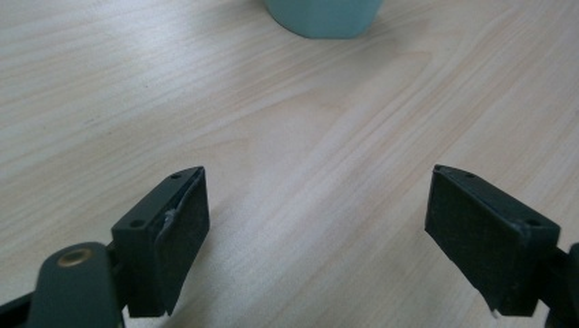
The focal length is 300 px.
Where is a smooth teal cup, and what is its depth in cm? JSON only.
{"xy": [316, 18], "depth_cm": 16.9}
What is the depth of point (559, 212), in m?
0.138
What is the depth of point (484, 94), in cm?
17.4
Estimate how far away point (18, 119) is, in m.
0.127
